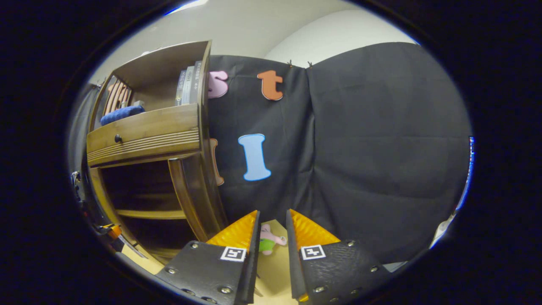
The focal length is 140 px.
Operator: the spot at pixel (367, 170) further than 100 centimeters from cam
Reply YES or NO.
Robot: NO
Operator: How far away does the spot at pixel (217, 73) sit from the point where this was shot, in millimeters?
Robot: It's roughly 653 millimeters from the lens.
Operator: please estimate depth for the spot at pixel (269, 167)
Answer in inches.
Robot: 31.2 inches, roughly.
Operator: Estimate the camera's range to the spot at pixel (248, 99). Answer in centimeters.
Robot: About 73.9 centimeters from the camera.
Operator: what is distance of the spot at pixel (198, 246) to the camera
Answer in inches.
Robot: It's 2.4 inches away.
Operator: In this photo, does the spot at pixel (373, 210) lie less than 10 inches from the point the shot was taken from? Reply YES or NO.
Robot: NO
